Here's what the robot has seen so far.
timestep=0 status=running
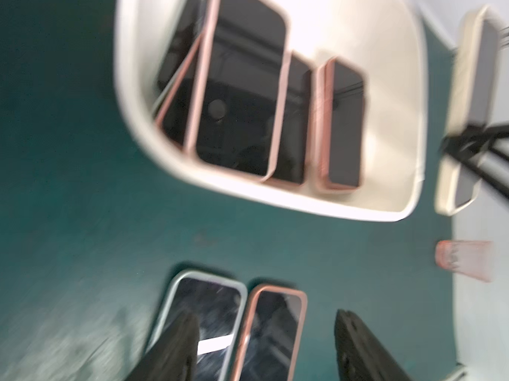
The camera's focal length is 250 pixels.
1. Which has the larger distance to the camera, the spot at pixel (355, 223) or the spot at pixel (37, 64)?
spot at pixel (355, 223)
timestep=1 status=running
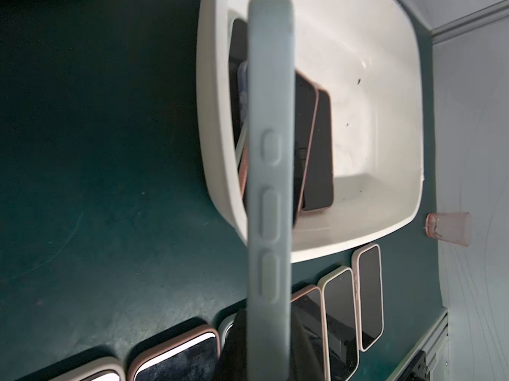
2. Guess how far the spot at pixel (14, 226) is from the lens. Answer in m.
0.160
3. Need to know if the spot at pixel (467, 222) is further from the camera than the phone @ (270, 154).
yes
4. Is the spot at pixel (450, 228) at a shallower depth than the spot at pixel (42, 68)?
no
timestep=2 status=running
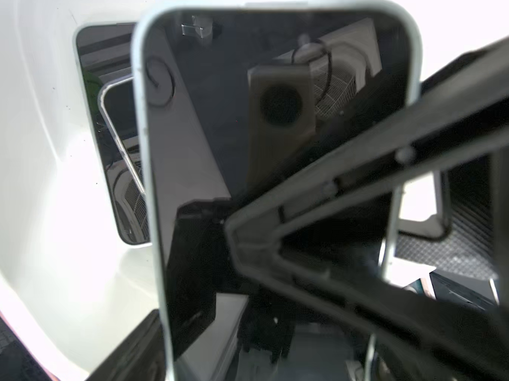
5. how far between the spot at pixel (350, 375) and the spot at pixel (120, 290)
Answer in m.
0.163
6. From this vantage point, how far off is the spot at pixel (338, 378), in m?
0.069
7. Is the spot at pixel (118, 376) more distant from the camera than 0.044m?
yes
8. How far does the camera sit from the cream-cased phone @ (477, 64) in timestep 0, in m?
0.179
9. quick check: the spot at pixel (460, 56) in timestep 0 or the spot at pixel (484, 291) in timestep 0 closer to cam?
spot at pixel (460, 56) in timestep 0
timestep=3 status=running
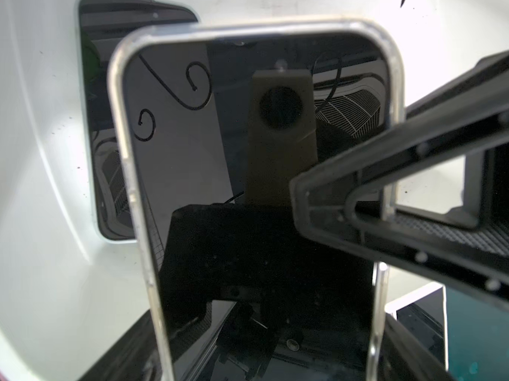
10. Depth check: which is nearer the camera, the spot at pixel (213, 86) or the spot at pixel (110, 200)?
spot at pixel (213, 86)
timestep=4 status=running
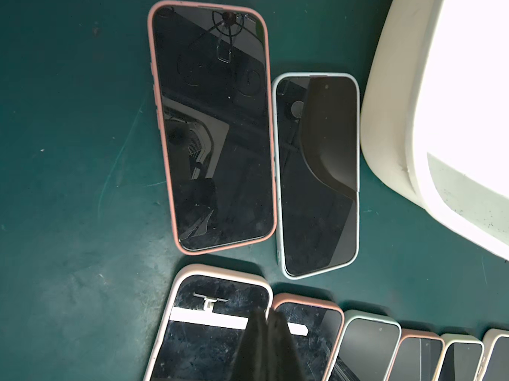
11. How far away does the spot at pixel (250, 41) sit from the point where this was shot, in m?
0.167
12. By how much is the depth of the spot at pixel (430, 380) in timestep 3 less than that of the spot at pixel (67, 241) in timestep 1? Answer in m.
0.110
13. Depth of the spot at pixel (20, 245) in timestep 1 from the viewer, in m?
0.162
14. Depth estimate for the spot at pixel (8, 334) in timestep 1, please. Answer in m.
0.160
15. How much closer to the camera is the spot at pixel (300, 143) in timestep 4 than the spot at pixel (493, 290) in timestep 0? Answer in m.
0.342
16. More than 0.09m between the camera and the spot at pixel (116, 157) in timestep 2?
yes
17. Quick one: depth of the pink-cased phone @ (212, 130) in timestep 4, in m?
0.170
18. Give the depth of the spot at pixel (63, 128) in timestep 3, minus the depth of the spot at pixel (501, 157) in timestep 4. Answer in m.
-0.097
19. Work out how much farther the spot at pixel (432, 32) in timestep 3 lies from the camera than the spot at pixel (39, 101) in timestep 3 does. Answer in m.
0.061
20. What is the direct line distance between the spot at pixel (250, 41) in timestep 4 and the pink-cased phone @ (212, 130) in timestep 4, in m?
0.061
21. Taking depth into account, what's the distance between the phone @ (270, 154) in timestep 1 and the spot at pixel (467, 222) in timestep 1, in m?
0.671
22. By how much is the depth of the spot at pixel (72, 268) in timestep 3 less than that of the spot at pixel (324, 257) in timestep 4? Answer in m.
0.049
